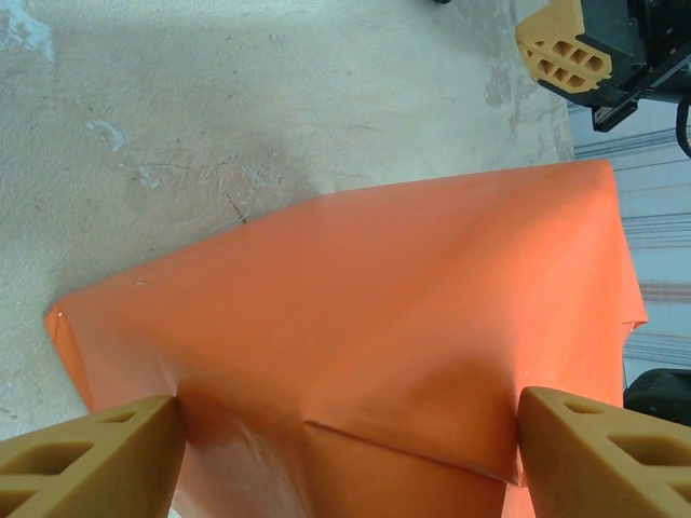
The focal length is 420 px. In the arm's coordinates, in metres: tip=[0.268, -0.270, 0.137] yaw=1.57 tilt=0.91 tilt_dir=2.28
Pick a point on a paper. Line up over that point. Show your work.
Paper: at (367, 314)
Going straight down, the gripper lands at: (344, 409)
Offset right in the picture ≈ -0.004 m
Offset up in the picture ≈ 0.022 m
Picture right, in the arm's axes = (cos(yaw), sin(yaw)) = (cos(1.57), sin(1.57)) = (0.001, 1.000)
Picture up, in the arm's axes = (-sin(yaw), cos(yaw)) = (-1.000, 0.001)
Move = offset right × picture right + offset up × picture up = -0.004 × (0.001, 1.000) + 0.022 × (-1.000, 0.001) = (-0.022, -0.004) m
Goal = tip + move = (0.268, -0.270) + (-0.022, -0.004) = (0.246, -0.274) m
Distance to move = √((-0.022)² + (-0.004)²) = 0.022 m
Already lined up (within 0.02 m)? 0.022 ≥ 0.02, so no
